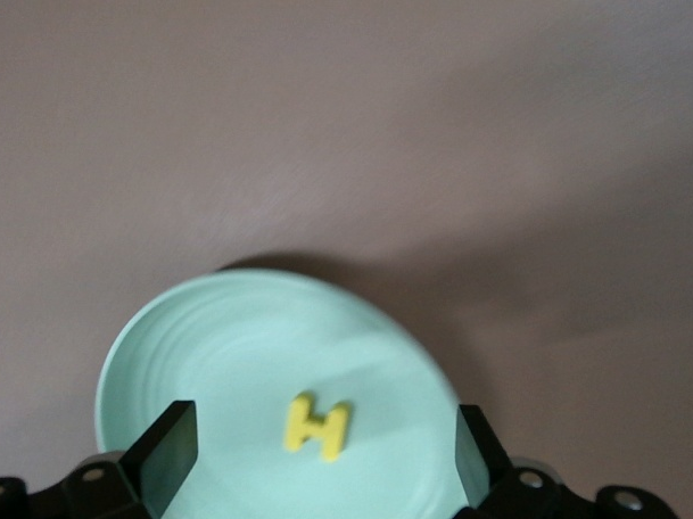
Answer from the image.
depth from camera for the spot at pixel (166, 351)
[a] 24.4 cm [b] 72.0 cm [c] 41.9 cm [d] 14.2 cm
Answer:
a
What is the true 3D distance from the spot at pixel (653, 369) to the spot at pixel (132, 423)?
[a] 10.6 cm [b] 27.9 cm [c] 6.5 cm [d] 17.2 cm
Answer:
b
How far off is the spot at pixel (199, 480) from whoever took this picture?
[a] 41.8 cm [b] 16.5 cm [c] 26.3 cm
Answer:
c
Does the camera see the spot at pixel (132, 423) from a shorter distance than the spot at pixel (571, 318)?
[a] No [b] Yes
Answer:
a
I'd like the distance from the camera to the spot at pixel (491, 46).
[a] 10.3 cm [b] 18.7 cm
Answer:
b
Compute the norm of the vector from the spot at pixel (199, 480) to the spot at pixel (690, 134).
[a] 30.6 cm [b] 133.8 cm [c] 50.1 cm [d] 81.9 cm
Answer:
a
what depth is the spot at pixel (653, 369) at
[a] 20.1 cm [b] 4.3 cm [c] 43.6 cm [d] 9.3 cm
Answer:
a
